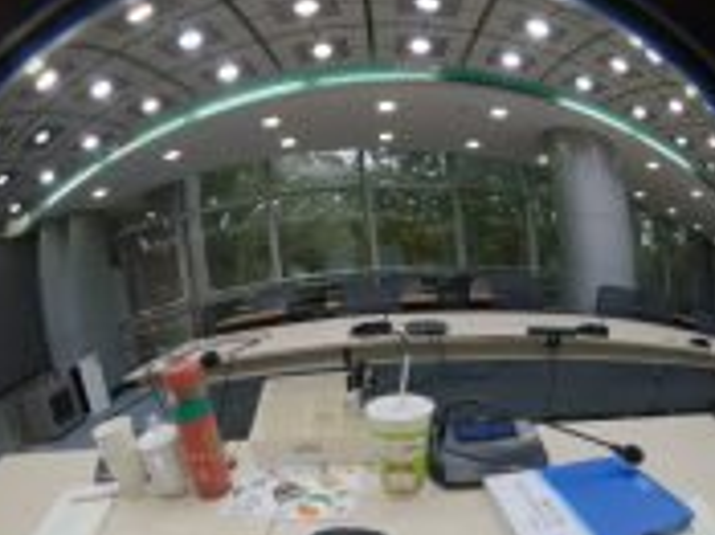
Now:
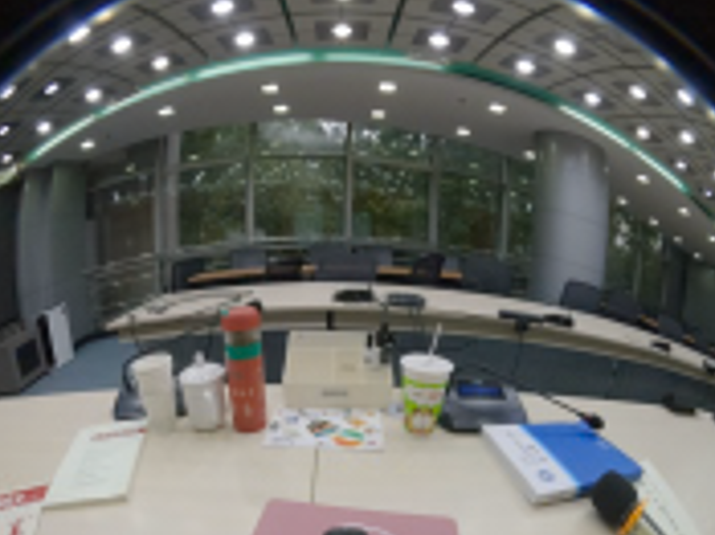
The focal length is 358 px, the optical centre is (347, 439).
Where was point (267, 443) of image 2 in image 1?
[224, 511]
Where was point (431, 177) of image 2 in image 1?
[451, 197]
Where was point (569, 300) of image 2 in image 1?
[604, 307]
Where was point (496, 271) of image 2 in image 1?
[528, 287]
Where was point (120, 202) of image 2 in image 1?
[149, 249]
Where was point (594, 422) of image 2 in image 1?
[632, 454]
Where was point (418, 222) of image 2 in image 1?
[448, 246]
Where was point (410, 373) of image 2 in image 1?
[376, 423]
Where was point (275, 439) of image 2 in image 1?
[234, 506]
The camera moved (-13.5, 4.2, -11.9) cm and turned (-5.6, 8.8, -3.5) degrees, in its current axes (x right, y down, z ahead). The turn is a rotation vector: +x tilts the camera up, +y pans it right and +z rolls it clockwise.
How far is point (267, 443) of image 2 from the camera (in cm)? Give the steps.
Match in image 1: (224, 511)
Lens distortion: too large to triangulate
Depth ≈ 61.8 cm
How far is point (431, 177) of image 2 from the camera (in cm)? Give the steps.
Match in image 1: (451, 197)
Lens distortion: too large to triangulate
Depth ≈ 409.6 cm
